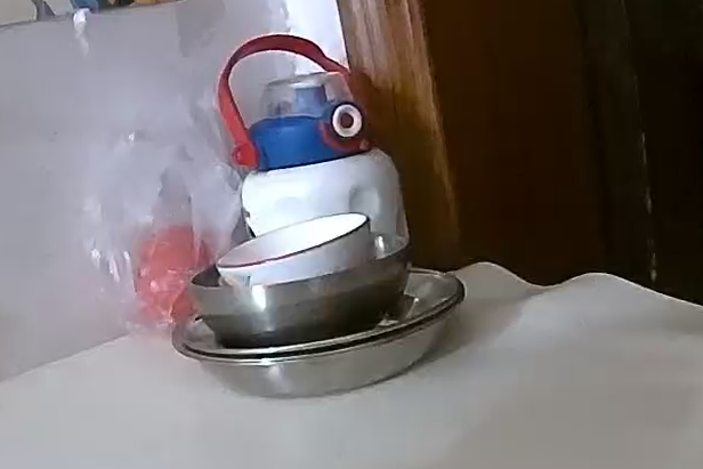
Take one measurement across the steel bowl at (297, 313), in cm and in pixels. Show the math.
Actual size: about 11.3 cm
Edges: (198, 316), (405, 282)
Size in pixels = sqrt((405 - 198)^2 + (316 - 282)^2) = 210 px
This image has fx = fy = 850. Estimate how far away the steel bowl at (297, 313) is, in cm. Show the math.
Distance = focal length * actual size / size in pixels = 850 * 11.3 / 210 = 45.7 cm
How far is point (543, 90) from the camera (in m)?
0.653
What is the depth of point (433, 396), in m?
0.402
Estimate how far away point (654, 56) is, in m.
0.689
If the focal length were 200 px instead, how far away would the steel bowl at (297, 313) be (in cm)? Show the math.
Distance = focal length * actual size / size in pixels = 200 * 11.3 / 210 = 10.8 cm
